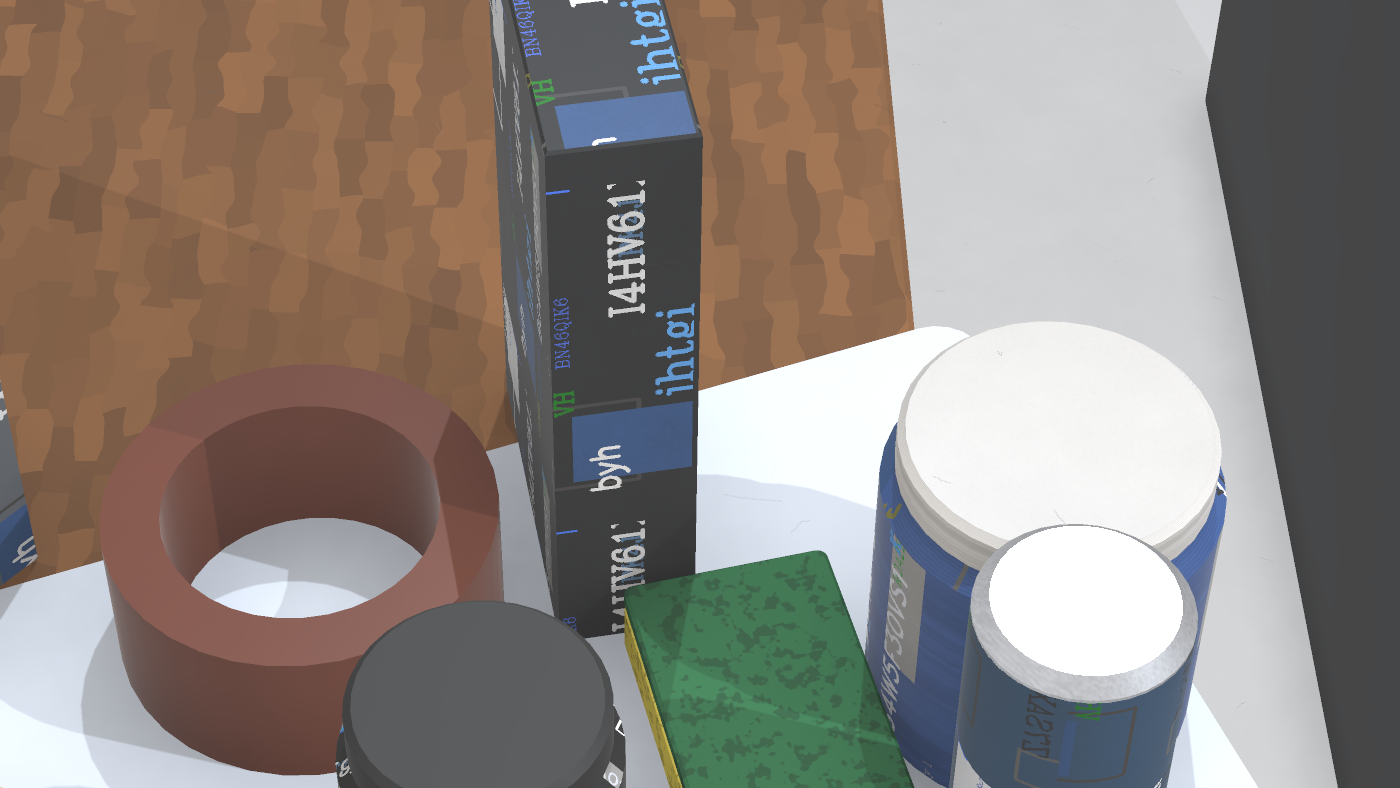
Estimate depth: the spot at (609, 367).
844 millimetres
what is distance of the box at (600, 291) to the camera
823 millimetres
How far is the spot at (738, 78) from me, looking through this camera?
1086 millimetres
Depth comparison between the spot at (685, 421) and the spot at (1375, 132): which is farther?
the spot at (1375, 132)
At what distance from the camera does the spot at (705, 327) appear?
1008 millimetres
Measure how far the spot at (738, 78) and the box at (600, 291) are from each other.
277 millimetres
the camera and the spot at (563, 599) more than 410 millimetres apart? Reply YES or NO.
YES
